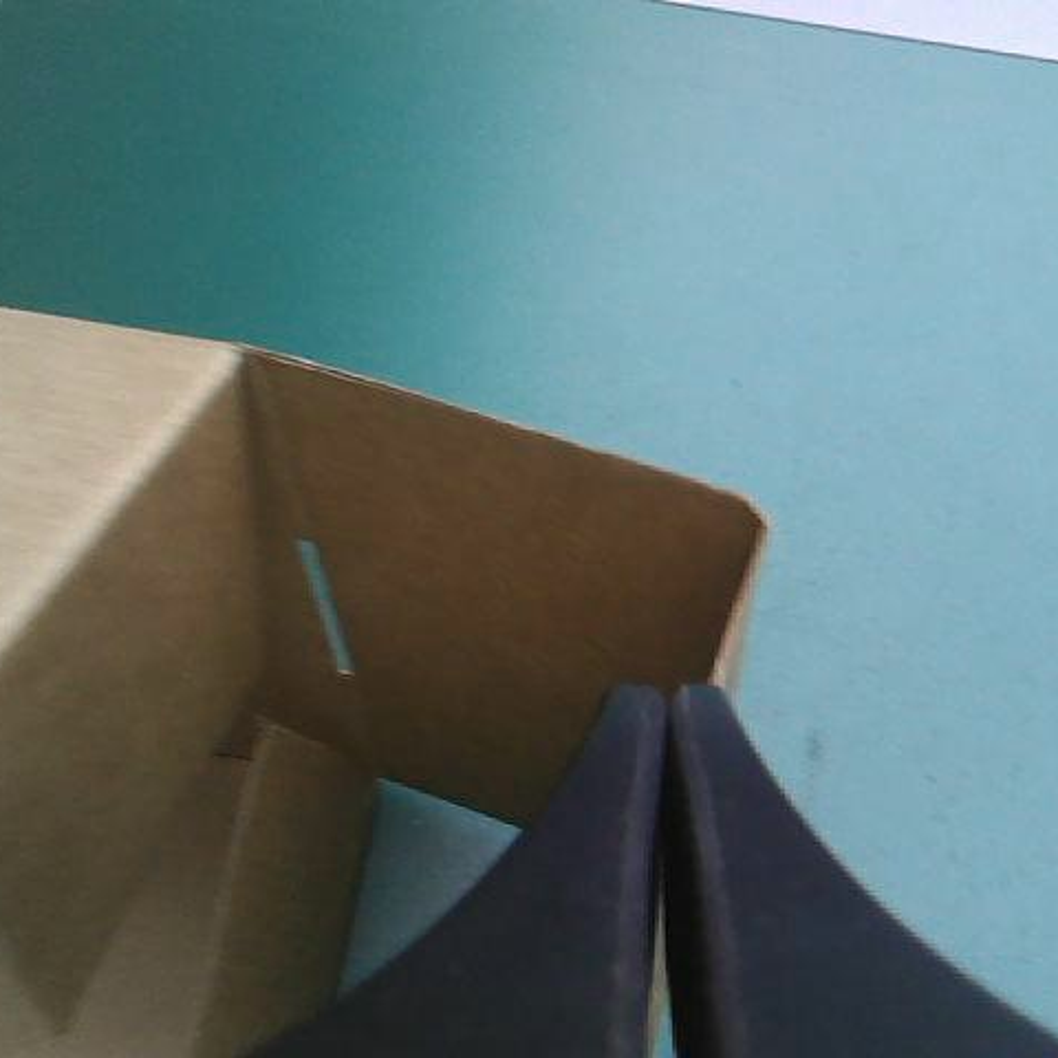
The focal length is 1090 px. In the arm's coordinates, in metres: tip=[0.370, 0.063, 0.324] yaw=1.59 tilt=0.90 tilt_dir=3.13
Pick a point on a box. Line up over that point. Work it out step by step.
Box: pixel (217, 538)
Spot straight below the gripper: (621, 993)
Error right in the image ≈ -0.087 m
Error up in the image ≈ 0.067 m
Image right, in the arm's axes = (cos(yaw), sin(yaw)) = (cos(1.59), sin(1.59)) = (-0.019, 1.000)
Image up, in the arm's axes = (-sin(yaw), cos(yaw)) = (-1.000, -0.019)
Move = error right × image right + error up × image up = -0.087 × (-0.019, 1.000) + 0.067 × (-1.000, -0.019) = (-0.065, -0.088) m
New position = tip + move = (0.370, 0.063) + (-0.065, -0.088) = (0.305, -0.025) m
Distance to move = √((-0.065)² + (-0.088)²) = 0.109 m
Lined up to begin with (within 0.02 m)? 0.109 ≥ 0.02, so no
